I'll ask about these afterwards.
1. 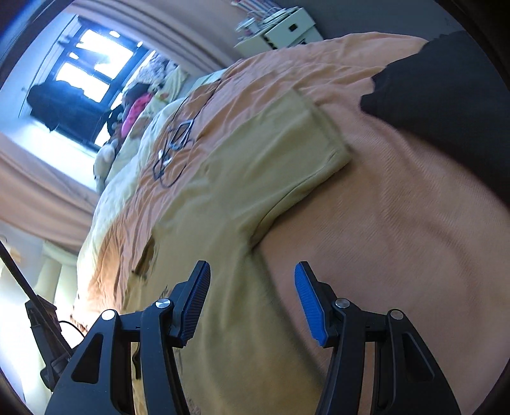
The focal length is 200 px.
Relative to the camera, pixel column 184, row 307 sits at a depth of 7.8 centimeters.
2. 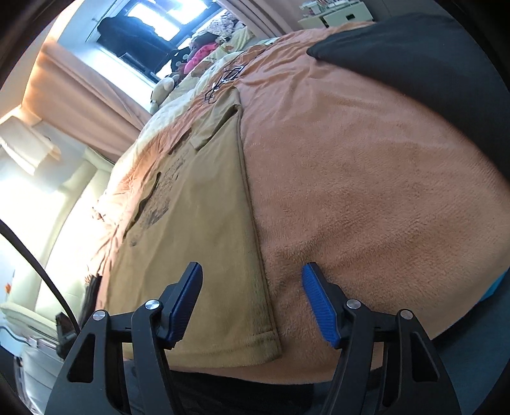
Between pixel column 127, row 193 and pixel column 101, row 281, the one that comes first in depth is pixel column 101, row 281.
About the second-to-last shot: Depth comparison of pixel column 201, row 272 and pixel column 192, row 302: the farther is pixel column 201, row 272.
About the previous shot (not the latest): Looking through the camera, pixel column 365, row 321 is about 6.5 centimeters away.
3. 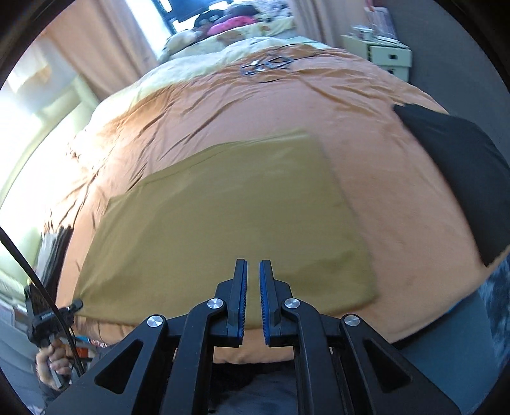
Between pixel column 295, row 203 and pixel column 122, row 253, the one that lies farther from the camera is pixel column 122, row 253.
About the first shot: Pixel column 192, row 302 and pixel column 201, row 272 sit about 2.3 centimeters from each other.
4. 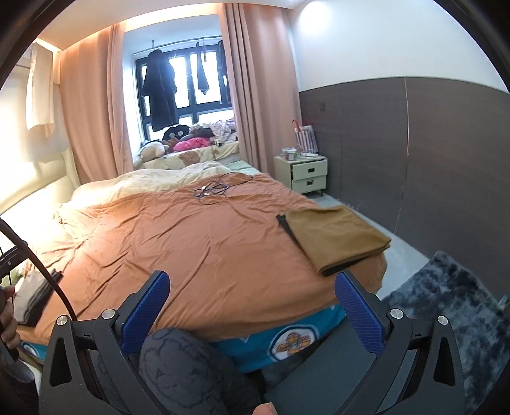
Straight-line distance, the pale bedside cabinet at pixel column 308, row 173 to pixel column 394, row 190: 84.6 centimeters.
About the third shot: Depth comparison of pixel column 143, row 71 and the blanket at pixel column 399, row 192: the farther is pixel column 143, row 71.
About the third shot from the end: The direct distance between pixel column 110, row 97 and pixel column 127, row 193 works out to 97.9 centimeters.
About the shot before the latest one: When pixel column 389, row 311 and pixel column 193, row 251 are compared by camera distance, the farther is pixel column 193, row 251.
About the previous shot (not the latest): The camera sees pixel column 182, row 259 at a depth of 34.7 centimeters.
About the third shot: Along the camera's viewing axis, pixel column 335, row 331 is 6.6 centimeters out.
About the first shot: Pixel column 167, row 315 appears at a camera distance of 7.2 centimeters.
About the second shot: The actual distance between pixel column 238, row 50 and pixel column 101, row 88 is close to 126.0 centimeters.
